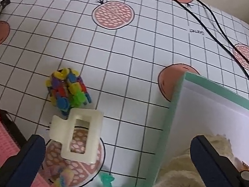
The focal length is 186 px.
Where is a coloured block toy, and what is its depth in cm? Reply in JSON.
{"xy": [67, 90], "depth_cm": 18.0}
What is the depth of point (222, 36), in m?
0.303
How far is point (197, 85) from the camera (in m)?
0.222
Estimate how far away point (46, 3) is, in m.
0.273
